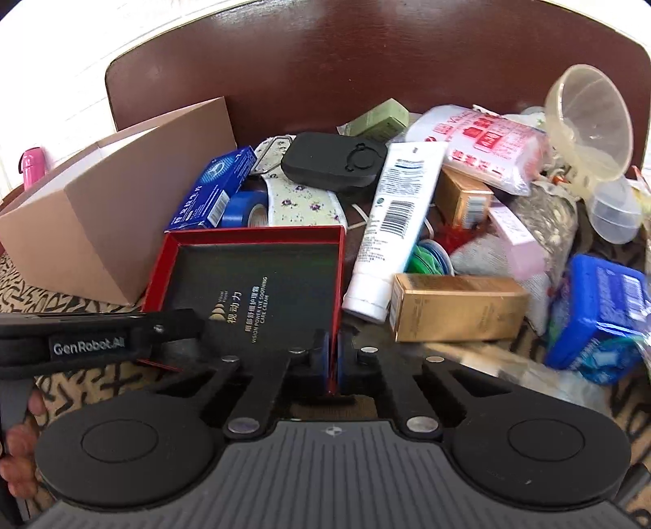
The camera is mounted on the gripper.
The estimated depth of the spot at pixel (464, 359) from the camera is 142 millimetres.
In this image, the depth of the spot at pixel (446, 456) is roughly 46 millimetres.
The depth of the spot at pixel (330, 152) is 232 millimetres.
Measured from the camera, the spot at pixel (256, 306) is 168 millimetres away.
The camera's distance to the spot at pixel (339, 50) comes out to 294 millimetres.
